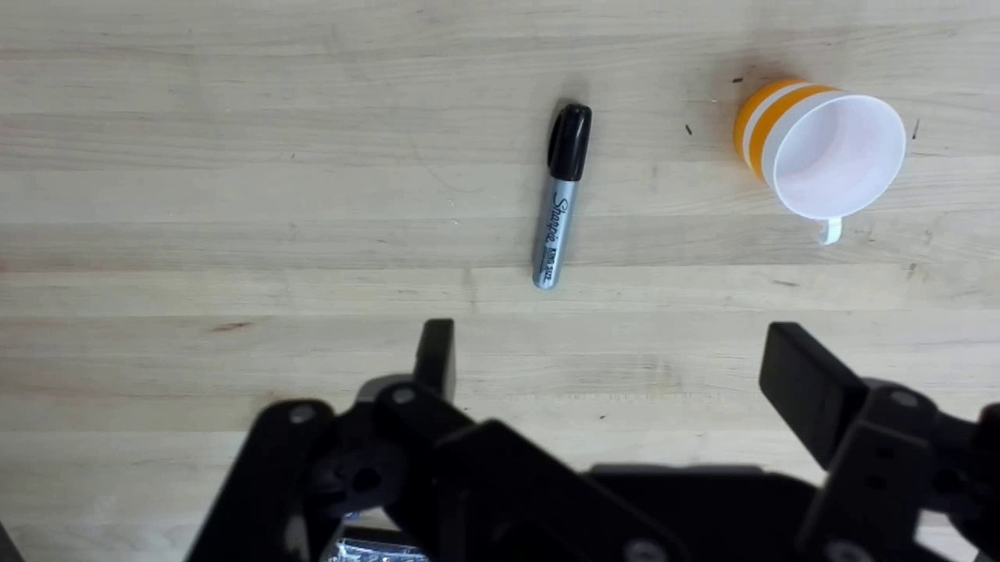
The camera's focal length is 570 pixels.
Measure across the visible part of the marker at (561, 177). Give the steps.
Physical size ≈ 14.0 cm
Edges: (541, 288), (575, 103)
Apparent size = √((575 − 541)² + (288 − 103)²) = 188 px
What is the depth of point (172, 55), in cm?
38.8
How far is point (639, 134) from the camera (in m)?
0.41
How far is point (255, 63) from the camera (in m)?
0.39
